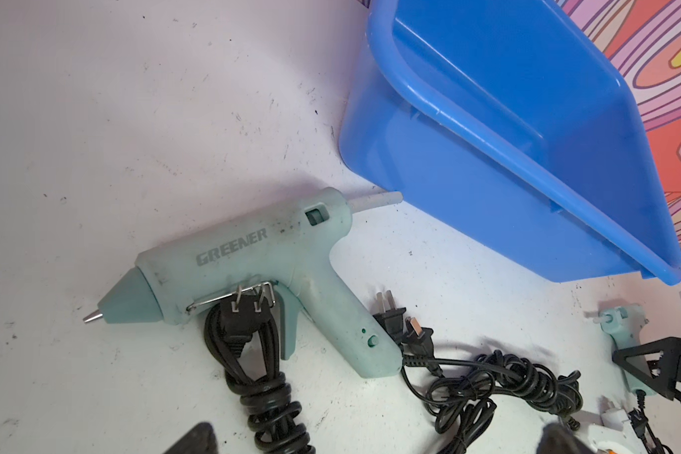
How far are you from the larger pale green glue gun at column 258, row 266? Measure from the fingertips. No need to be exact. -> 141 millimeters
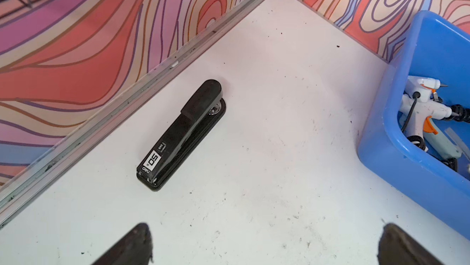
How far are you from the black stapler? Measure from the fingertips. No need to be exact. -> 229 millimeters
